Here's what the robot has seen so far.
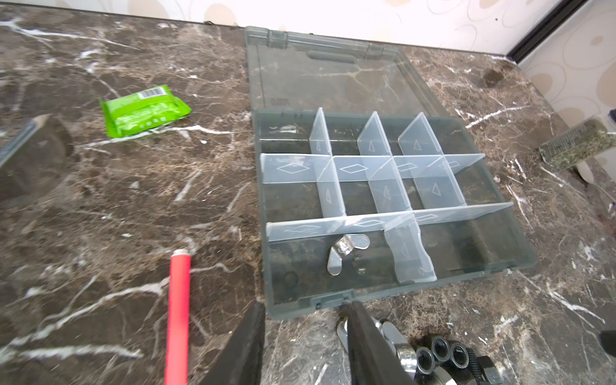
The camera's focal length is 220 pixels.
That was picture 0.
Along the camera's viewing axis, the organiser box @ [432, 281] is 19.8 centimetres out.
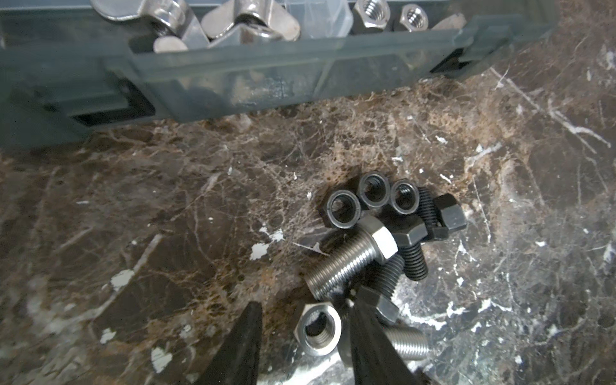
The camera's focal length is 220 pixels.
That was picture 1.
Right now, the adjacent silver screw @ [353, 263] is 3.5 centimetres from the gripper tips.
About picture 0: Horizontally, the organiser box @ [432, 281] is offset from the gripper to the right.
